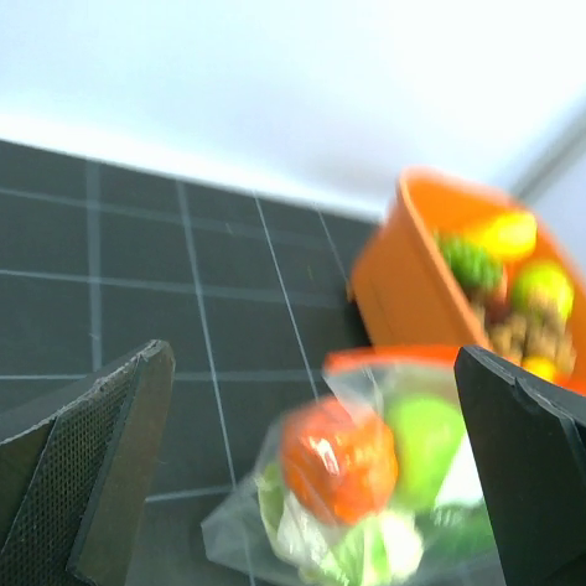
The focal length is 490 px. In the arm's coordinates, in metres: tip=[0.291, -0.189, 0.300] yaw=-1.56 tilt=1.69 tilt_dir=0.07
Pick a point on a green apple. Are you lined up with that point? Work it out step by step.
Green apple: pixel (428, 426)
Where the gripper would land, going straight down: below the picture
Gap right in the picture: about 0.122 m
Gap up in the picture: about 0.063 m
Picture right, in the arm's axes = (cos(yaw), sin(yaw)) = (cos(-1.56), sin(-1.56)) = (0.011, -1.000)
Picture up, in the arm's axes = (-sin(yaw), cos(yaw)) = (1.000, 0.011)
Move = gap right * picture right + gap up * picture up = 0.122 * (0.011, -1.000) + 0.063 * (1.000, 0.011) = (0.064, -0.121) m
Goal = tip + move = (0.291, -0.189) + (0.064, -0.121) = (0.355, -0.310) m
Length of the move = sqrt(0.064^2 + (-0.121)^2) = 0.137 m
Lined up (within 0.02 m)? 0.137 >= 0.02, so no
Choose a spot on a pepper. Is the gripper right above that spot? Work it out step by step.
Pepper: pixel (340, 467)
Where the gripper would land, going straight down: below the picture
Gap right in the picture: about 0.084 m
Gap up in the picture: about 0.046 m
Picture right, in the arm's axes = (cos(yaw), sin(yaw)) = (cos(-1.56), sin(-1.56)) = (0.011, -1.000)
Picture up, in the arm's axes = (-sin(yaw), cos(yaw)) = (1.000, 0.011)
Move = gap right * picture right + gap up * picture up = 0.084 * (0.011, -1.000) + 0.046 * (1.000, 0.011) = (0.047, -0.083) m
Goal = tip + move = (0.291, -0.189) + (0.047, -0.083) = (0.338, -0.272) m
Length of the move = sqrt(0.047^2 + (-0.083)^2) = 0.095 m
Lined up (within 0.02 m)? 0.095 >= 0.02, so no
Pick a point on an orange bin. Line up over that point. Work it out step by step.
Orange bin: pixel (411, 300)
Where the gripper would land, going straight down: below the picture
Gap right in the picture: about 0.196 m
Gap up in the picture: about 0.278 m
Picture right, in the arm's axes = (cos(yaw), sin(yaw)) = (cos(-1.56), sin(-1.56)) = (0.011, -1.000)
Picture up, in the arm's axes = (-sin(yaw), cos(yaw)) = (1.000, 0.011)
Move = gap right * picture right + gap up * picture up = 0.196 * (0.011, -1.000) + 0.278 * (1.000, 0.011) = (0.280, -0.193) m
Goal = tip + move = (0.291, -0.189) + (0.280, -0.193) = (0.571, -0.382) m
Length of the move = sqrt(0.280^2 + (-0.193)^2) = 0.340 m
Lined up to begin with (within 0.02 m)? 0.340 >= 0.02, so no
